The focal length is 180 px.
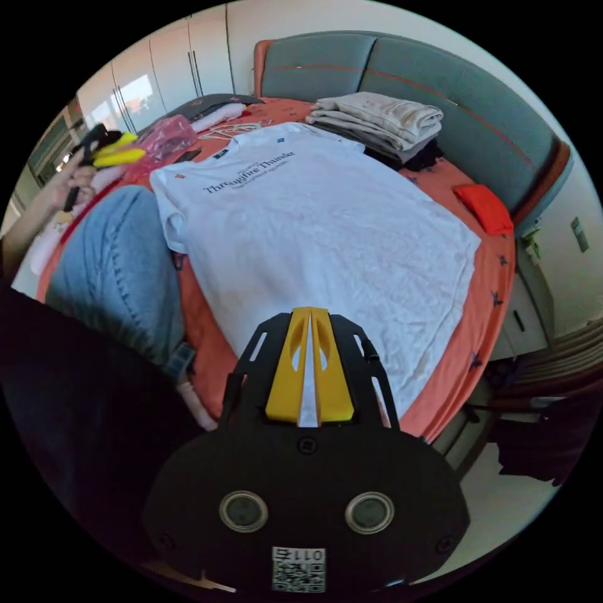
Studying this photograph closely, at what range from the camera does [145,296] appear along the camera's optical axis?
0.181 m

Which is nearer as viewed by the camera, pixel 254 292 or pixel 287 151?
pixel 254 292

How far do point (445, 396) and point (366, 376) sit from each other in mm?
246

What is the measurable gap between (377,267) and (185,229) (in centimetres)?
31.7

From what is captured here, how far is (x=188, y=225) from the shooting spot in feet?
0.818

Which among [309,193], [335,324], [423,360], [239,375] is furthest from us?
[309,193]

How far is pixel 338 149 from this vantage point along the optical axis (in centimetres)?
33.2

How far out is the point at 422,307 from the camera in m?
0.221

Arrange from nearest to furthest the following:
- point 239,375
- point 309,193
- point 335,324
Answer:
point 239,375
point 335,324
point 309,193

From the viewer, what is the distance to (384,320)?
0.214 m

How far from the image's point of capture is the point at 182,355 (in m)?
0.196

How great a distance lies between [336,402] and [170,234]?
0.348 meters

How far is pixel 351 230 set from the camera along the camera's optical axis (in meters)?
0.261

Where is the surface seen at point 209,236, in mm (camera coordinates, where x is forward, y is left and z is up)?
(244, 147, 112)

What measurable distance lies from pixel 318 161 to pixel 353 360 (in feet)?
1.452

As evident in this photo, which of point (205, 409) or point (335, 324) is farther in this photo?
point (205, 409)

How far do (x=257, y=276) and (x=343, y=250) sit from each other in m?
0.126

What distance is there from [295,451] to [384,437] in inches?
1.13

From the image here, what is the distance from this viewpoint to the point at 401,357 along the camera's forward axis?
0.648 ft

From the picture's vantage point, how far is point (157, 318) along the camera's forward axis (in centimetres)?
19.2

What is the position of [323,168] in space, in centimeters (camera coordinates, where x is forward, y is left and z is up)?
(32.0, -4.6, 30.6)

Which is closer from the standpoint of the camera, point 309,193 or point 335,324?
point 335,324

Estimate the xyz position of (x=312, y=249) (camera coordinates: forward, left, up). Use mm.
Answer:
(243, -14, 83)
